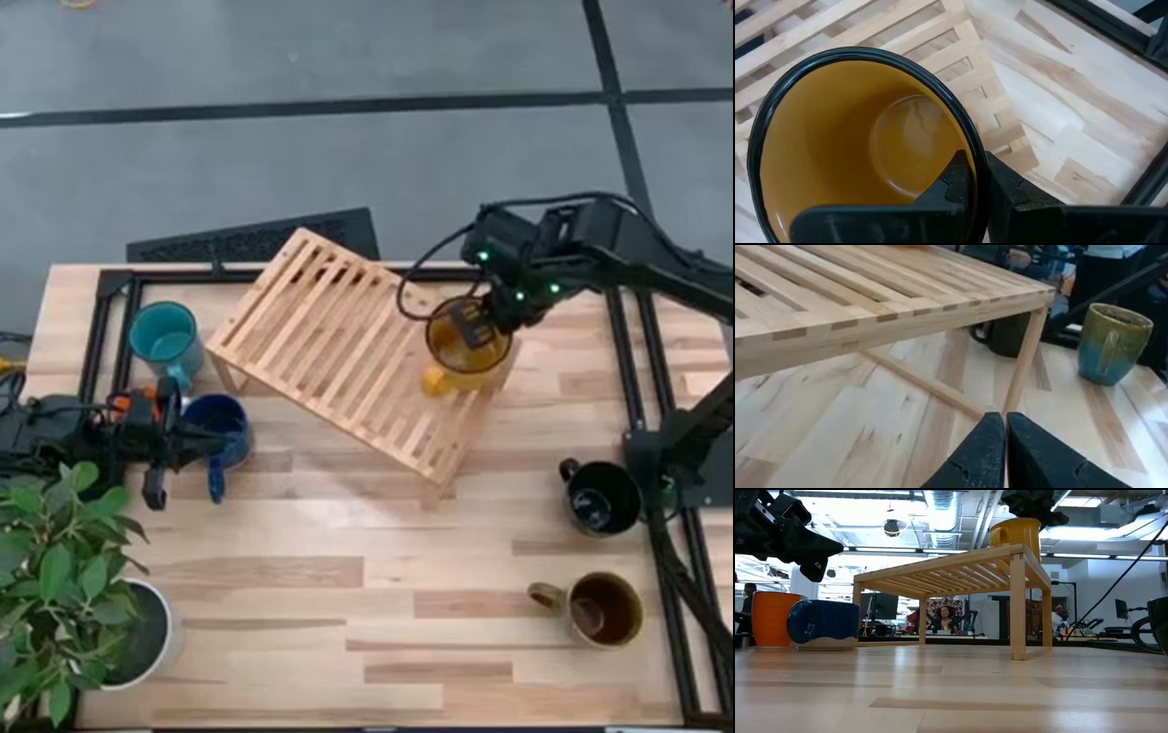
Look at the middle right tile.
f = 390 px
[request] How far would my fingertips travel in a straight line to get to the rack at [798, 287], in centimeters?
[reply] 16.0 centimeters
